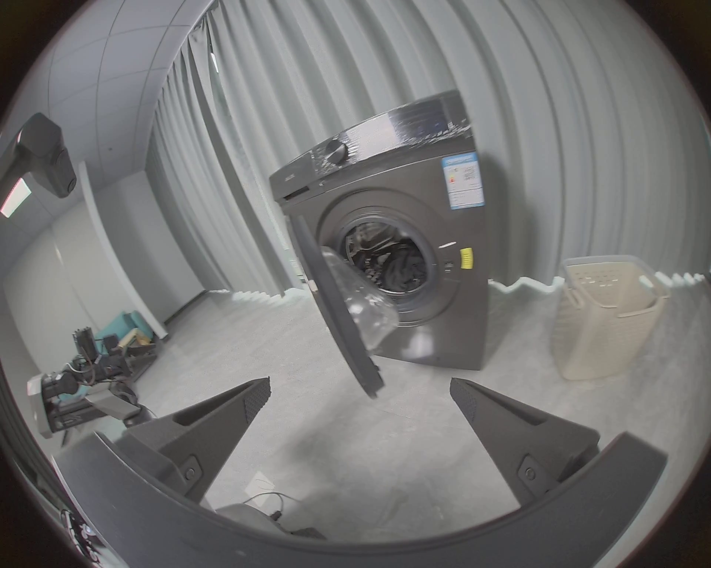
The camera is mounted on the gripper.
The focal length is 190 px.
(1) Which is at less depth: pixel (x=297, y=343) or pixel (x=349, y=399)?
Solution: pixel (x=349, y=399)
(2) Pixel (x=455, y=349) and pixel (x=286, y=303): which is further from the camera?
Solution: pixel (x=286, y=303)
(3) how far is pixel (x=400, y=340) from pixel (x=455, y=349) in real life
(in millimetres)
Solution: 205
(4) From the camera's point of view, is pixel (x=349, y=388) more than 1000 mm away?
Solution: no
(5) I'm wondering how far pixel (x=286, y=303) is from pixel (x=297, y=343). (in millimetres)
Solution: 675
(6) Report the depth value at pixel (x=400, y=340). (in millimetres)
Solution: 708
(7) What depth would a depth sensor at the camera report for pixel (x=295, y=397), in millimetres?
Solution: 801
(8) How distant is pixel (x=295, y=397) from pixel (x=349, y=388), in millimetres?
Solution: 267
